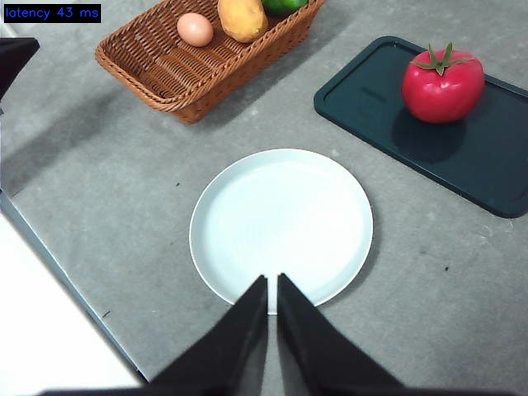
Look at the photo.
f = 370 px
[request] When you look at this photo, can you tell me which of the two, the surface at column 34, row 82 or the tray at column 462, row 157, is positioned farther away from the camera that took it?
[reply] The surface at column 34, row 82
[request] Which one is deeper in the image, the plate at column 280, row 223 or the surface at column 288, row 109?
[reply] The surface at column 288, row 109
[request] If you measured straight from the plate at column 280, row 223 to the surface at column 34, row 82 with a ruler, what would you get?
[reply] 479 mm
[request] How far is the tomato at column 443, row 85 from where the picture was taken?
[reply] 376 mm
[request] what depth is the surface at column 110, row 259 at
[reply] 400 mm
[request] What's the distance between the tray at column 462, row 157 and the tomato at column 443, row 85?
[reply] 80 mm
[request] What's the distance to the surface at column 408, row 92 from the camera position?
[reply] 404 mm
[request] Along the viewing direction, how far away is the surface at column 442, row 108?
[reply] 386 mm
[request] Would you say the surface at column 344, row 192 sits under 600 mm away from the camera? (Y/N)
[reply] Y
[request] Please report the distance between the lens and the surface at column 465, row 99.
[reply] 378 mm
